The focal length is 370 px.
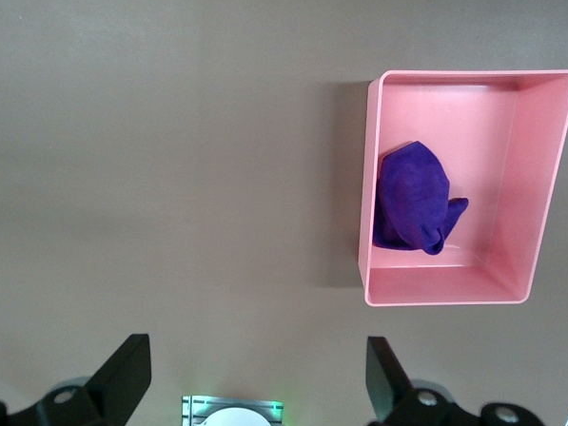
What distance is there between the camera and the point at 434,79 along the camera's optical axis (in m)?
0.49

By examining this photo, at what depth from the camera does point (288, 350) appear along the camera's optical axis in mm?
677

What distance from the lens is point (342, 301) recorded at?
644mm

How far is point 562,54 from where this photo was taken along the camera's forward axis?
20.26 inches

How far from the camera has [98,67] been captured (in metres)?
0.52

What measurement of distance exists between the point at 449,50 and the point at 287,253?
38.7 cm

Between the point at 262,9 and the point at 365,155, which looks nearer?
the point at 262,9

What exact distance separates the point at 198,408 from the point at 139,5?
2.308ft

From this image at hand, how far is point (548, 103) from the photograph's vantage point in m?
0.48

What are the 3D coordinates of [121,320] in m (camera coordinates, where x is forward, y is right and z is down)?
(0.653, -0.289, 0.192)

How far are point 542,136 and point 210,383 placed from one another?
68.5cm

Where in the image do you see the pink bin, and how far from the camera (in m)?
(542, 185), 0.493 m

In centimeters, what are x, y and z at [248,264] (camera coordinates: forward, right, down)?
(61.9, -5.9, 8.7)

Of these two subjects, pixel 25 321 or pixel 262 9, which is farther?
pixel 25 321

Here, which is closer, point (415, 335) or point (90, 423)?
point (90, 423)

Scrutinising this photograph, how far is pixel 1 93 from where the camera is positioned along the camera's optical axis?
0.53m

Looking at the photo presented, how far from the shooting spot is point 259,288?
634 mm

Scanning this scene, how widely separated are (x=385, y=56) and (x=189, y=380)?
0.66 metres
